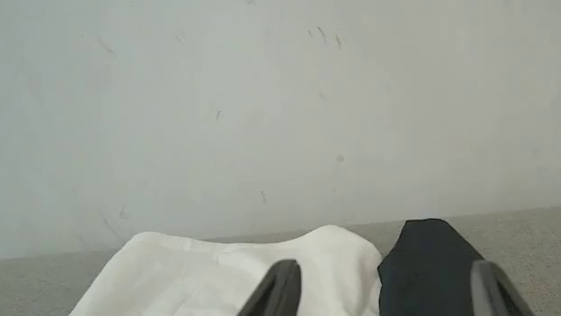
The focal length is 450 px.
Question: Pixel (320, 300) is how far from the camera?
Answer: Approx. 36 centimeters.

Question: What's the depth of pixel (86, 153) in this frame?
Answer: Approx. 73 centimeters.

Question: How much distance separates the camera from pixel (370, 281)?
Answer: Approx. 37 centimeters.

Question: Depth of pixel (455, 54) from the viewer?
Answer: Approx. 54 centimeters.

Question: what depth is pixel (367, 99) at
Answer: Approx. 59 centimeters.

Question: Which object, pixel (87, 52) or pixel (482, 93), has more distance to the camera?
Answer: Pixel (87, 52).

